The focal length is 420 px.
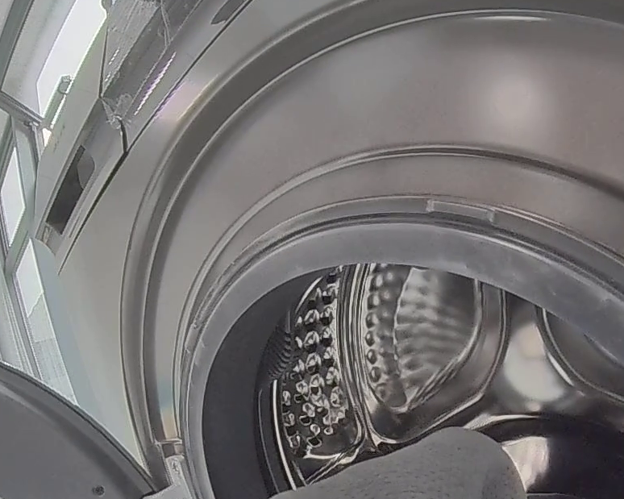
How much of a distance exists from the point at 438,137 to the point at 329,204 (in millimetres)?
48

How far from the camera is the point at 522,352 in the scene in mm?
366

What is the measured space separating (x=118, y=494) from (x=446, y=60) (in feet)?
1.04

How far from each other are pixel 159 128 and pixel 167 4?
0.06 meters

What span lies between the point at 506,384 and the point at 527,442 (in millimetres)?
70

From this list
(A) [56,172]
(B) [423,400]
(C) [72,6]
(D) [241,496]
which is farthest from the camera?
(C) [72,6]

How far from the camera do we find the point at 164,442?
28.7 cm

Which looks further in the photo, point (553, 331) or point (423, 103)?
point (553, 331)

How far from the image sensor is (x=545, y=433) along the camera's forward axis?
0.36 metres

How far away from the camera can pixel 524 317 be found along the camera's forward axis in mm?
364

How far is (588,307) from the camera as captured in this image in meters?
0.10

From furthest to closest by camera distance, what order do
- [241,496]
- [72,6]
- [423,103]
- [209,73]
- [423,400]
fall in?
[72,6]
[423,400]
[241,496]
[209,73]
[423,103]

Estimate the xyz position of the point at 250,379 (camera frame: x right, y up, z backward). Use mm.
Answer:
(-40, -80, -255)

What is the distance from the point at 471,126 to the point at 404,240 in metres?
0.04

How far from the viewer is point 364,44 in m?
0.14

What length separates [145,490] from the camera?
268 millimetres

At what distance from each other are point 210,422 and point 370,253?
0.17 meters

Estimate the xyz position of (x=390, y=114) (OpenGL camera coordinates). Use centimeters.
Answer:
(2.5, 4.6, -14.0)

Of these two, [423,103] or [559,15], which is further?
[423,103]

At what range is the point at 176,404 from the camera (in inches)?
10.50

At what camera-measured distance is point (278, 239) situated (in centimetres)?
17.4

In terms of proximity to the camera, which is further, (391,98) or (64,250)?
(64,250)

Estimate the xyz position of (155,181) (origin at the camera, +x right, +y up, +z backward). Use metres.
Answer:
(-0.085, 0.038, -0.228)
